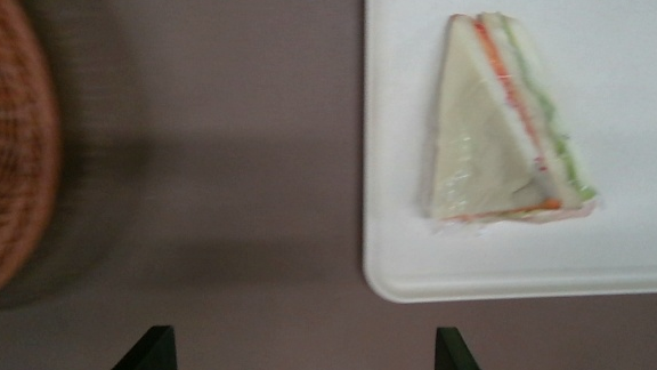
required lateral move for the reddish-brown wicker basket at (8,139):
left
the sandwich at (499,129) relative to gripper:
right 0.117 m, up 0.070 m, forward 0.143 m
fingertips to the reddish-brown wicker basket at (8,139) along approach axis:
0.143 m
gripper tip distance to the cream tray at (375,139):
0.184 m
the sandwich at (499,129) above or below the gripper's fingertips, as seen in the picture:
above
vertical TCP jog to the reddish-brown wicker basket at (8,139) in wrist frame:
up 0.064 m
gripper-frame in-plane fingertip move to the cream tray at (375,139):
right 0.038 m, up 0.062 m
